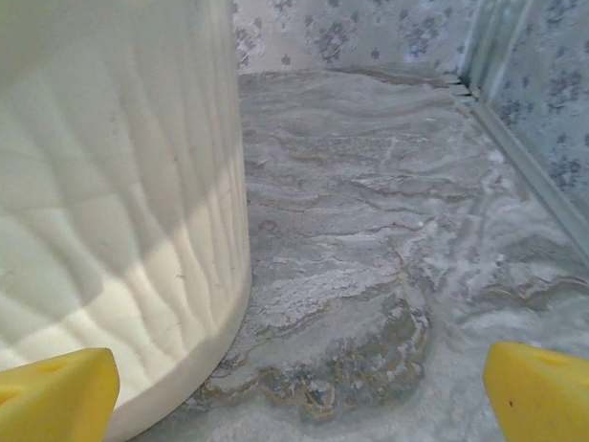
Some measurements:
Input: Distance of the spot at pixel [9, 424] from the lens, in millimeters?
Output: The spot at pixel [9, 424] sits about 62 mm away.
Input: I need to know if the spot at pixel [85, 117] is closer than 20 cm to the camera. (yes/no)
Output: yes
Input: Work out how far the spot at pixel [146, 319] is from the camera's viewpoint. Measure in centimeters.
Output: 13.9 cm or so.
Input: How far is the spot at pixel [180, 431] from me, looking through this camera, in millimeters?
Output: Somewhere near 204 mm.
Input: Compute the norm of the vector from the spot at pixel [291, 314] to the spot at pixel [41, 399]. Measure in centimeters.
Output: Looks like 19.1 cm.
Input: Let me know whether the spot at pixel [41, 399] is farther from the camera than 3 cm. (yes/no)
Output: yes
